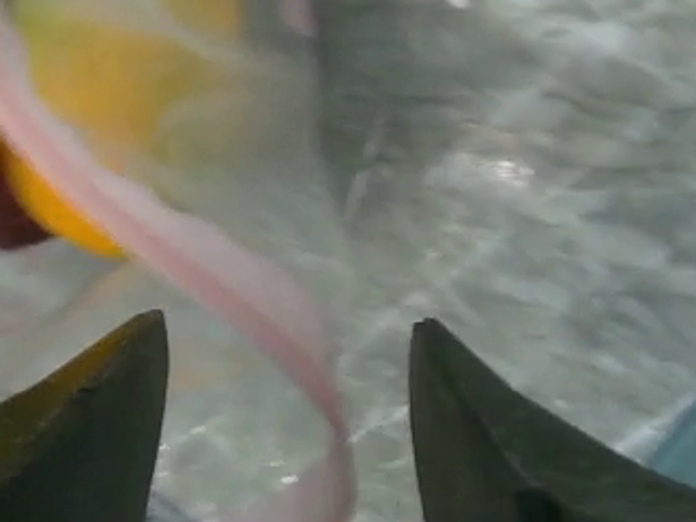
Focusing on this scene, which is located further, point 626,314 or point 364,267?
point 364,267

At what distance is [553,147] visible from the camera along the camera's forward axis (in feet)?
0.858

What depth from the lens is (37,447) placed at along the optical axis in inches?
3.41

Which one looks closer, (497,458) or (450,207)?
(497,458)

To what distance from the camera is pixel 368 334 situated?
31.2 centimetres

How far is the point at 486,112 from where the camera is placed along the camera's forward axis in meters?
0.267

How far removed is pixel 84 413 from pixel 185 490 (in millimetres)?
298

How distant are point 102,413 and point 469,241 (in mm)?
194

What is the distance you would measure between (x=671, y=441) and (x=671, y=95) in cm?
11.1

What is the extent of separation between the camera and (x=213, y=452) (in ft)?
1.199

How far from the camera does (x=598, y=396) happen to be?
0.924 ft

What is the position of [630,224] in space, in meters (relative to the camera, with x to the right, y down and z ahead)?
(0.086, -0.011, 0.259)

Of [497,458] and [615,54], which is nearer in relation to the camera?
[497,458]

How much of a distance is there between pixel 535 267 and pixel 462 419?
0.185 metres

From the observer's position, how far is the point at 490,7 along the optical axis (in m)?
0.255

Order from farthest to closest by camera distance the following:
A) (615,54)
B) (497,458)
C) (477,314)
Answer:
(477,314)
(615,54)
(497,458)

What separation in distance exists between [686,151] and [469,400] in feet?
0.564

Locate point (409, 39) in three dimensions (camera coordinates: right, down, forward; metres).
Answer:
(0.019, -0.071, 0.269)

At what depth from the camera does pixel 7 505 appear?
2.94 inches

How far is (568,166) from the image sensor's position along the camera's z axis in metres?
0.261

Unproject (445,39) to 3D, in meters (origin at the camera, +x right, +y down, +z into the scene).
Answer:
(0.031, -0.070, 0.264)

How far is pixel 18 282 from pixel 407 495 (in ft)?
0.649

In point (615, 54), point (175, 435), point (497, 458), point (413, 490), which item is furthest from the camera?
point (175, 435)
